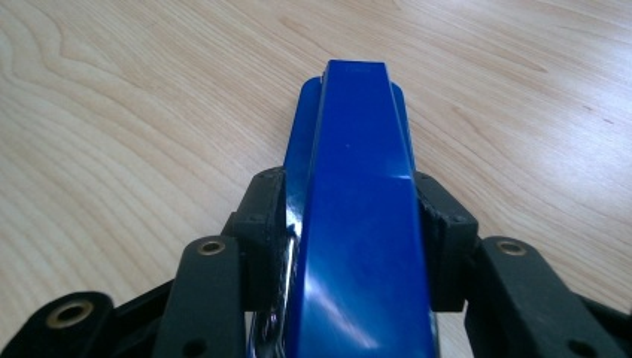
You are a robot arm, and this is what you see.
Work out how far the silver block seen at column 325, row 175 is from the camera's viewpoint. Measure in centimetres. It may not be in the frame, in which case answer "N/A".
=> N/A
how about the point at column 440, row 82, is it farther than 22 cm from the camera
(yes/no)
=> no
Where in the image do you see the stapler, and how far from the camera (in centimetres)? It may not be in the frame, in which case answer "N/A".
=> column 358, row 224, 7.1 cm
